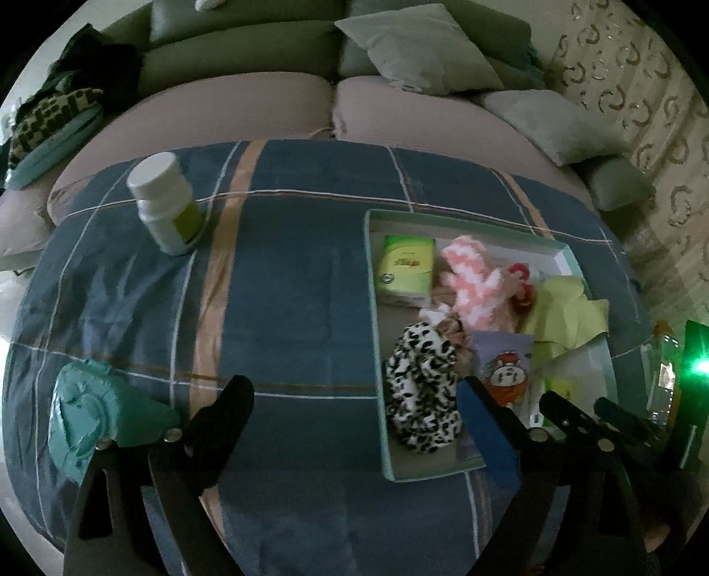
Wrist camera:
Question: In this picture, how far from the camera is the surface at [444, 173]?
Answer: about 359mm

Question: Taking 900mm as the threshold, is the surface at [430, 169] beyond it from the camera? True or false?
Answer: false

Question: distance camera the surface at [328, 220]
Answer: about 272mm

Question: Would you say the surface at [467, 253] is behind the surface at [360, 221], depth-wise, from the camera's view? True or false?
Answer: false

